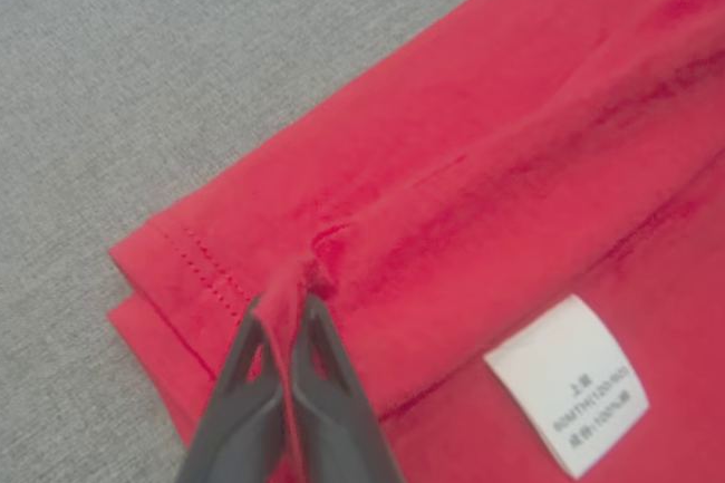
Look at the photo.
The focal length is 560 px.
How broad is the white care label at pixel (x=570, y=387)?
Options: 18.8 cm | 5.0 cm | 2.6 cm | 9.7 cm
2.6 cm
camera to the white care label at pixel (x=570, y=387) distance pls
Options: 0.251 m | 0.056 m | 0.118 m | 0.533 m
0.118 m
